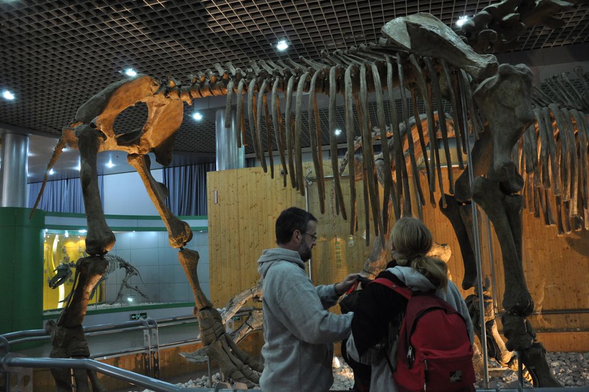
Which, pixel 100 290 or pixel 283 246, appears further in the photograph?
pixel 100 290

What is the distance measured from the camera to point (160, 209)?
4.55m

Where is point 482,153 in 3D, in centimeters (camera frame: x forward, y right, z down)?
(367, 152, -34)

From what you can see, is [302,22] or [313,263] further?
[313,263]

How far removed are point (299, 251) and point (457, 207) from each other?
266 centimetres

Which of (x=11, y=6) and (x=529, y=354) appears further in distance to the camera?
(x=11, y=6)

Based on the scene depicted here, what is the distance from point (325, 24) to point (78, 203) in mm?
15716

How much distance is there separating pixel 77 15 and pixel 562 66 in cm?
762

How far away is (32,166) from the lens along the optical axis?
1466 centimetres

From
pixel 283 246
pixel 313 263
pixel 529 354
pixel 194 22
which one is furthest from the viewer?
pixel 313 263

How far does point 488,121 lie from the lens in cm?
304

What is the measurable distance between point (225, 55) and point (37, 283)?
6.32 m

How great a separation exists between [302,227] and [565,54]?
7.48m

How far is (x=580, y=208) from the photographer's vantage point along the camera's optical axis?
17.4 feet

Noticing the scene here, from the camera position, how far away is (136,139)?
15.5 ft

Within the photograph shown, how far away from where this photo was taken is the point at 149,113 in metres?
4.80

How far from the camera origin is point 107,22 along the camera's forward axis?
6.57 m

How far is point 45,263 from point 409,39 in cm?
1036

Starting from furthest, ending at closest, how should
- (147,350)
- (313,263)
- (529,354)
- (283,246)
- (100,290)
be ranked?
(100,290)
(313,263)
(147,350)
(529,354)
(283,246)

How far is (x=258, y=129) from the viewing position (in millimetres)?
3887

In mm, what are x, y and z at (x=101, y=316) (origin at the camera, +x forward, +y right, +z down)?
(10562, -4491, 2799)

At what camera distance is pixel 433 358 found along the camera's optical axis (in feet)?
5.00

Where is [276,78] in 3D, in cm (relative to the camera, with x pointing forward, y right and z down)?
(405, -16, -104)
